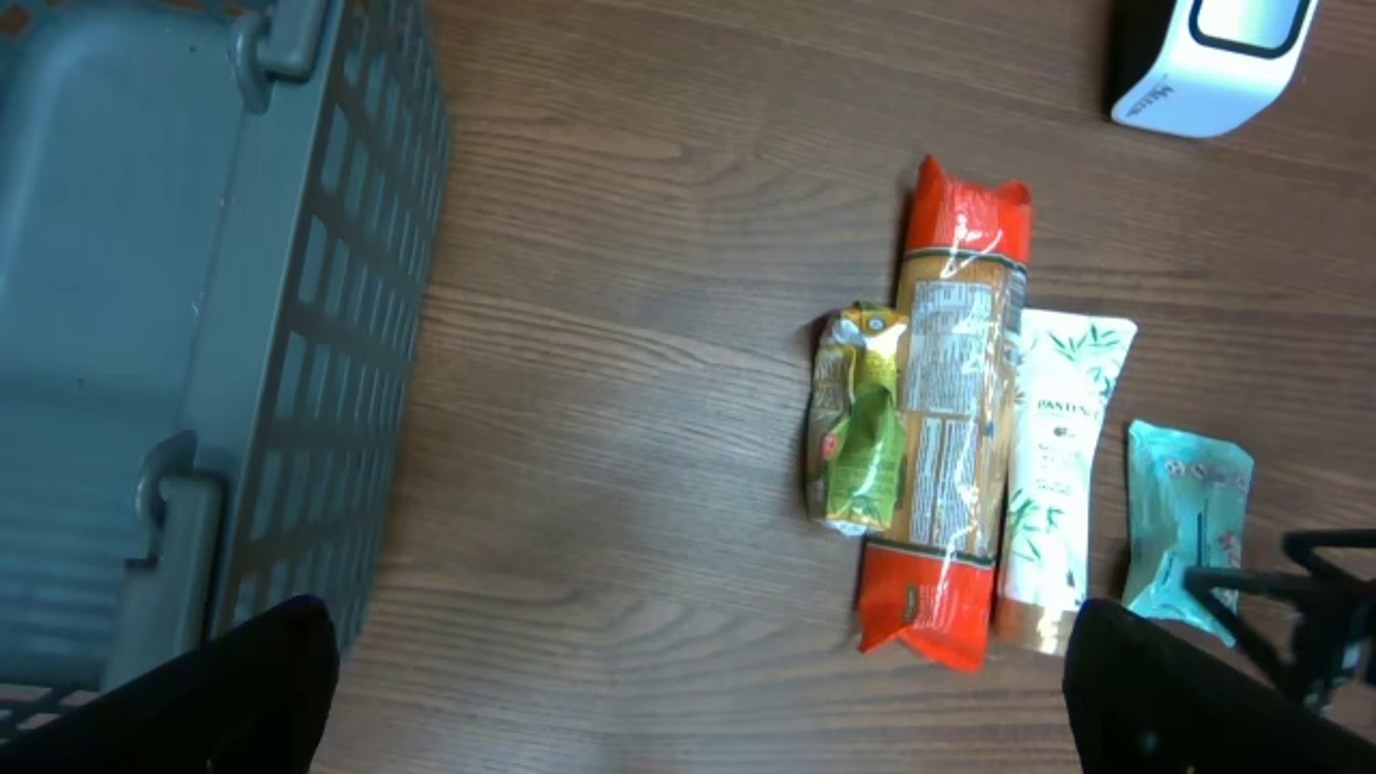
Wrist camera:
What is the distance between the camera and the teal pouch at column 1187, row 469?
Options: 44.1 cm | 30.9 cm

44.1 cm

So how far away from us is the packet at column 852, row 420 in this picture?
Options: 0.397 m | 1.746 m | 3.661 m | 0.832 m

0.397 m

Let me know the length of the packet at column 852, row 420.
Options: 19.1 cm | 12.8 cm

12.8 cm

